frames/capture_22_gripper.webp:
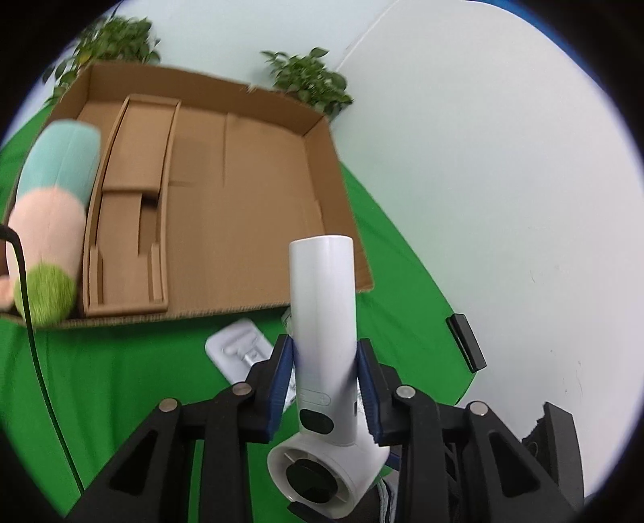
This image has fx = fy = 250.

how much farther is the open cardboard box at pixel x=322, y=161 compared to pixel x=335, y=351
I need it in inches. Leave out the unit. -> 11.1
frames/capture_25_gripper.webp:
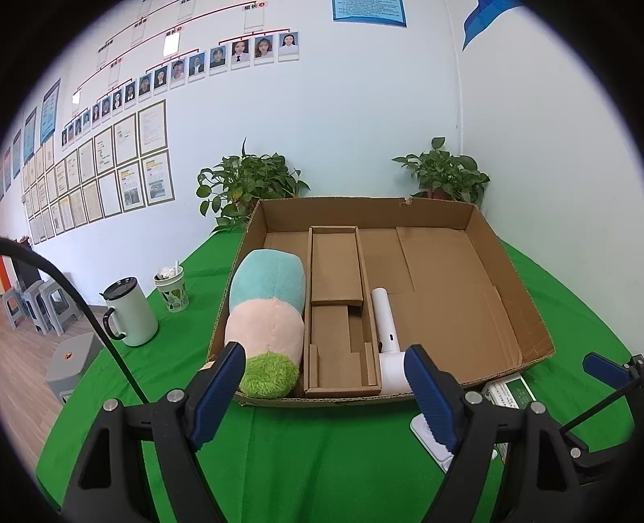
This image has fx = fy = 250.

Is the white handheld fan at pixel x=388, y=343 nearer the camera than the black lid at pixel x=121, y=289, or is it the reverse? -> white handheld fan
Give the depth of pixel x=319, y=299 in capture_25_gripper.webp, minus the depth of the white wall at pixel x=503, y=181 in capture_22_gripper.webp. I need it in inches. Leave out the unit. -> -5.5
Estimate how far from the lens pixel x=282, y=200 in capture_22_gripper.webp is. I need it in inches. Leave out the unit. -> 14.1
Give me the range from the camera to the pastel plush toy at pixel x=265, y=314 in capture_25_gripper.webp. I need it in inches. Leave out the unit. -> 9.5
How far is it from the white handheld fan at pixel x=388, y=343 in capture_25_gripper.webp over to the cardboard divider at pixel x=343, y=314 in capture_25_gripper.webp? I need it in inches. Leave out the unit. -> 2.8
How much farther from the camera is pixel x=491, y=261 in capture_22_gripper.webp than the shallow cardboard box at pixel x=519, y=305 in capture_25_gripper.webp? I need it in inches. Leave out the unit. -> 8.2
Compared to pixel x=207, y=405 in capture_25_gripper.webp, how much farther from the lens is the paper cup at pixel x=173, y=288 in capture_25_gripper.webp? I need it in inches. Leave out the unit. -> 14.1
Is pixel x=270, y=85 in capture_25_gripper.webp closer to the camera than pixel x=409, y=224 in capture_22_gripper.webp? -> no
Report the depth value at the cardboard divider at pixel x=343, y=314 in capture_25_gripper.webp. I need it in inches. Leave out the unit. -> 12.4
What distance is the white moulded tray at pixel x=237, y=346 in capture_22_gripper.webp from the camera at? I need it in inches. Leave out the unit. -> 9.8
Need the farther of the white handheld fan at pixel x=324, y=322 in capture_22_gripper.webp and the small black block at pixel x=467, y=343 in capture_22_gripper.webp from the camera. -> small black block
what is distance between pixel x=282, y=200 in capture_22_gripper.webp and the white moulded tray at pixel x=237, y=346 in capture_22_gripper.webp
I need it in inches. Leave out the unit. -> 8.8
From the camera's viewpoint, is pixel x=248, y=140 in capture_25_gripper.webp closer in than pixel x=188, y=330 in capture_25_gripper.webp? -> no
